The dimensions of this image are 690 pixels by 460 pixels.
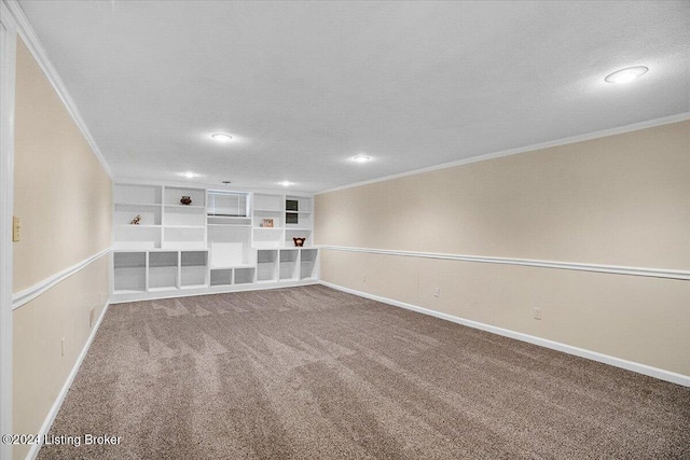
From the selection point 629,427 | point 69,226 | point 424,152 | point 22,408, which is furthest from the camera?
point 424,152

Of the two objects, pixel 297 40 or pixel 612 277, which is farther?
pixel 612 277

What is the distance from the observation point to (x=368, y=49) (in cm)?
174

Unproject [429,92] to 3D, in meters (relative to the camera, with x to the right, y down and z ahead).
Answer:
(0.58, -0.95, 2.29)

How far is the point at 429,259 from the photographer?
4973 millimetres

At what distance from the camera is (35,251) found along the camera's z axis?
178 cm

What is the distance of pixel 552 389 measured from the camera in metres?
2.61

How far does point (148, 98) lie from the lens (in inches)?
95.3

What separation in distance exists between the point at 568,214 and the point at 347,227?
161 inches

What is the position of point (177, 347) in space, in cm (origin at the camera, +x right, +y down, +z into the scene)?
(-175, 122, 346)

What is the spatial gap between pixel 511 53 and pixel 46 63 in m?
2.59

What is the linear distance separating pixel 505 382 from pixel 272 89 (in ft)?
9.46

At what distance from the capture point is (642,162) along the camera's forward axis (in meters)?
2.93

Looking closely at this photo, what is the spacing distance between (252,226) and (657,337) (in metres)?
6.44

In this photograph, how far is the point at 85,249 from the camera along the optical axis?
3266 millimetres

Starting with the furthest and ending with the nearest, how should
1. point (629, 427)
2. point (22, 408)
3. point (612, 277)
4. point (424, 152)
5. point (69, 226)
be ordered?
1. point (424, 152)
2. point (612, 277)
3. point (69, 226)
4. point (629, 427)
5. point (22, 408)

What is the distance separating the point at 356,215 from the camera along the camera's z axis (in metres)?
6.57

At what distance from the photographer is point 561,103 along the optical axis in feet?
8.18

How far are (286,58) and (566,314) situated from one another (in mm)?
3552

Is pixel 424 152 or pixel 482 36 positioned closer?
pixel 482 36

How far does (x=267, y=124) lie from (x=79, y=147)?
166cm

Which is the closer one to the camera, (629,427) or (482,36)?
(482,36)

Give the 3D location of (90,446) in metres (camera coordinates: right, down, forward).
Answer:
(-1.43, 1.21, 1.86)
